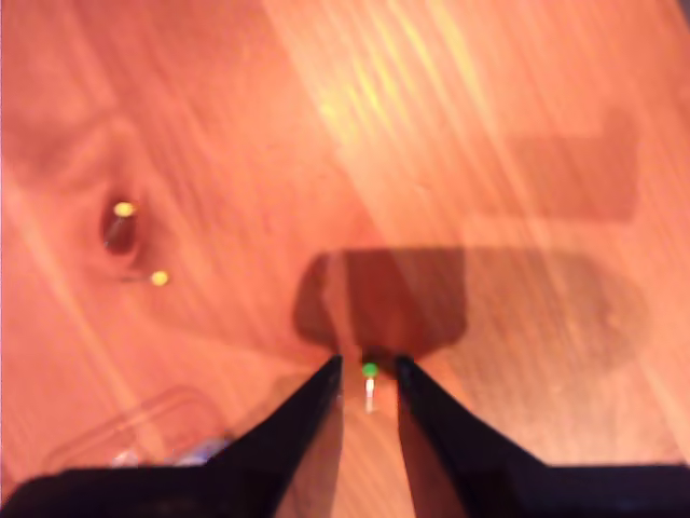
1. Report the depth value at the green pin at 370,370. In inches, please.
Its depth is about 5.3 inches.
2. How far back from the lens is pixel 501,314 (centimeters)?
Estimated at 12.9 centimeters.
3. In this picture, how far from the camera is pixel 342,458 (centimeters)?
Around 14.0 centimeters.
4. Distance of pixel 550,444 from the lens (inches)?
Pixel 550,444 sits about 5.2 inches away.
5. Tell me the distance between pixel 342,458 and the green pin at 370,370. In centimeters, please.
Around 2.8 centimeters.
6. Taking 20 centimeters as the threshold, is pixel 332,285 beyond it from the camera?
no
